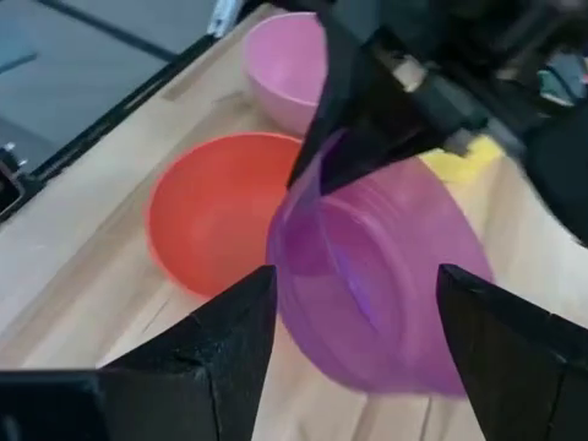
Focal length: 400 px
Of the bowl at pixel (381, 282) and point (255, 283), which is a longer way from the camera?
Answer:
the bowl at pixel (381, 282)
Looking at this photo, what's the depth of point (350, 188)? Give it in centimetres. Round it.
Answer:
20 cm
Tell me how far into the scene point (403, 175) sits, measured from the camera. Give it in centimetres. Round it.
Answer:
20 cm
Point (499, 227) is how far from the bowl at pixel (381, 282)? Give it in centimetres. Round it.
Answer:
24 cm
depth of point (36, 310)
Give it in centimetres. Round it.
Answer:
30 cm
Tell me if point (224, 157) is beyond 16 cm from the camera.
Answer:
yes
